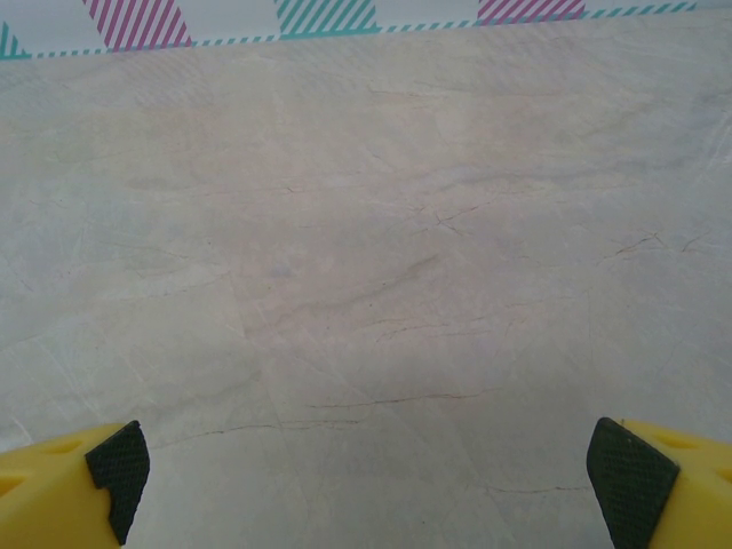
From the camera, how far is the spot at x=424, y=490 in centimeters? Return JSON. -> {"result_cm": 15.1}
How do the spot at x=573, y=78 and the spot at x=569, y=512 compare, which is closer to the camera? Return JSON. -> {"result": "spot at x=569, y=512"}
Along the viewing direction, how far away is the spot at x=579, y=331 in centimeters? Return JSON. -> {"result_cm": 18.1}
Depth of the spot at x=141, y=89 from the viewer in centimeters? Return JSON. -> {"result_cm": 35.1}
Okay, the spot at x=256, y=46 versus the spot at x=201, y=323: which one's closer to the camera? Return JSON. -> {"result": "spot at x=201, y=323"}
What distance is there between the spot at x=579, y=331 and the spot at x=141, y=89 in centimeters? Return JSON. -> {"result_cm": 35.5}
